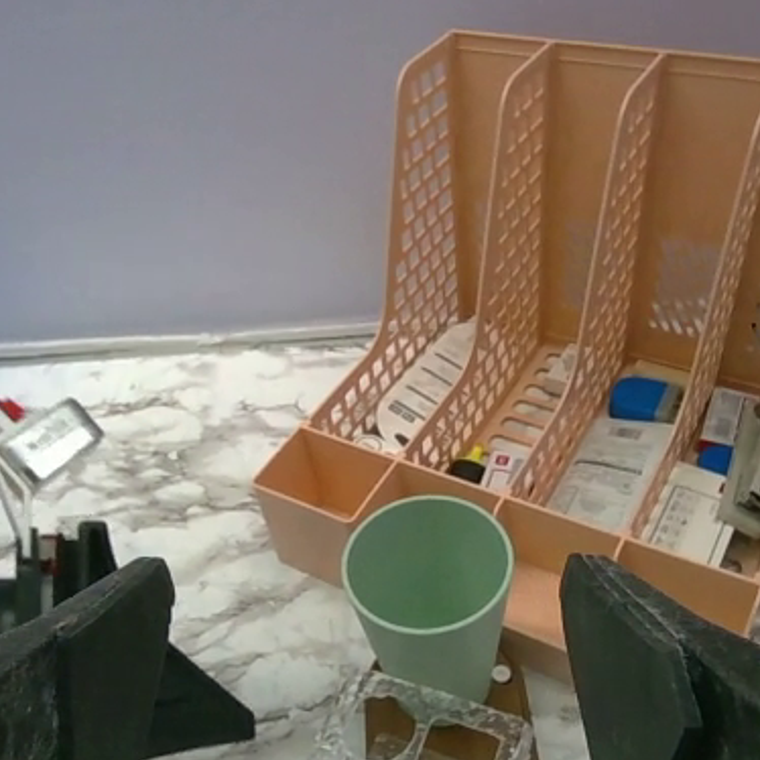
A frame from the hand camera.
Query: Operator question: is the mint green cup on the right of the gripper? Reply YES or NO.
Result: YES
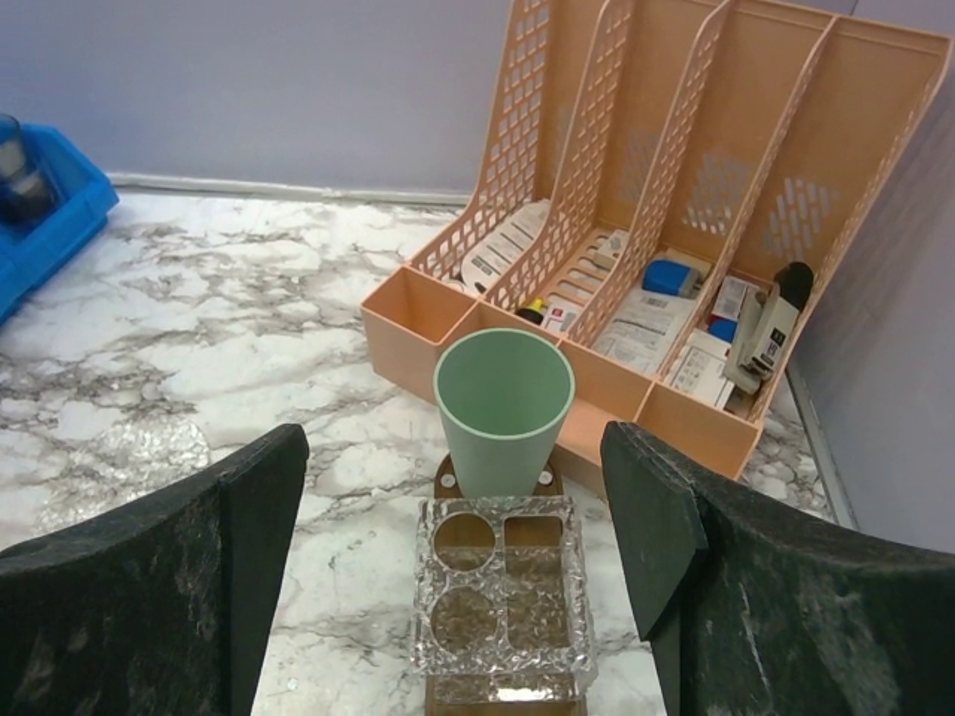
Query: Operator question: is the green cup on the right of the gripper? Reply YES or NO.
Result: YES
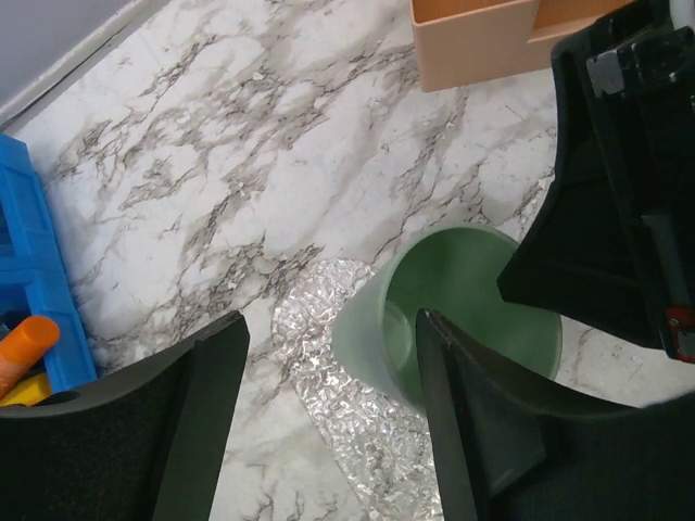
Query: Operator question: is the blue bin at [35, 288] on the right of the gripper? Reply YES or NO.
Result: NO
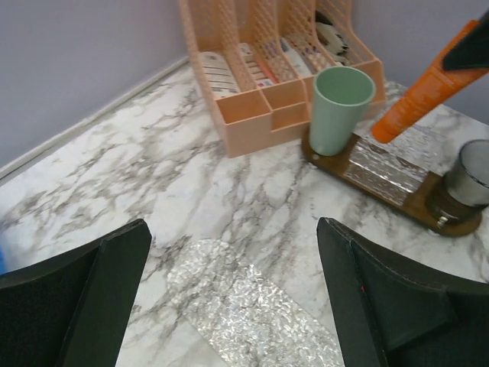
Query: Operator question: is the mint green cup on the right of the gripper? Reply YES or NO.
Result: YES
